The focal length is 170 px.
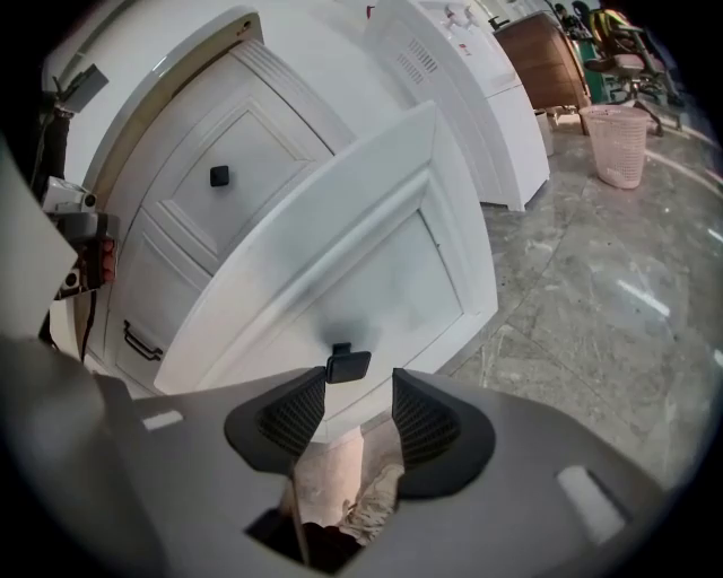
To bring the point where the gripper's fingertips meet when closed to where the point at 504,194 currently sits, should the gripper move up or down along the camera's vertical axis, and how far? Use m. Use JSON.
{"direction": "up", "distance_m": 0.392}

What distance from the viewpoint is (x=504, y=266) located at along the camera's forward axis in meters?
0.410

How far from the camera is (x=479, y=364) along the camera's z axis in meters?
0.316

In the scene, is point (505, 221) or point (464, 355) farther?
point (505, 221)

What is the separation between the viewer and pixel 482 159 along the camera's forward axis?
1.465 ft

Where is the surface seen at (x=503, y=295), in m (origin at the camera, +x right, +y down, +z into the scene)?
(0.388, 0.028, 0.370)

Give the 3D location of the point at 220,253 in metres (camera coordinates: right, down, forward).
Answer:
(-0.235, -0.054, 0.248)

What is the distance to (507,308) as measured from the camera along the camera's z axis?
0.343 meters

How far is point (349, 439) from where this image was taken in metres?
0.363

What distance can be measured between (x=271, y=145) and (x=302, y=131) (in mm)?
53

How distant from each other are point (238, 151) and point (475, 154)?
0.720m

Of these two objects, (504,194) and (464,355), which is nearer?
(464,355)

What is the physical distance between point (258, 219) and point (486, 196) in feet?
2.666

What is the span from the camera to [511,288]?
36.4cm

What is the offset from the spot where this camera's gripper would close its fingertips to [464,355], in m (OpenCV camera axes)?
(0.265, 0.115, 0.244)

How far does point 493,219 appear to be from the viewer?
1.769 feet

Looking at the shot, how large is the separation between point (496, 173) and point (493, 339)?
0.566 metres

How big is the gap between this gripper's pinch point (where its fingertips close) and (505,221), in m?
0.736

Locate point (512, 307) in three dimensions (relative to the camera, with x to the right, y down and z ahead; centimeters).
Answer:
(38.7, 5.7, 33.6)

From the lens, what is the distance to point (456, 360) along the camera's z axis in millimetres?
355

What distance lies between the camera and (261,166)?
221 millimetres

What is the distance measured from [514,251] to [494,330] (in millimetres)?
275

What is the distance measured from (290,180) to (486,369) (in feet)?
1.745
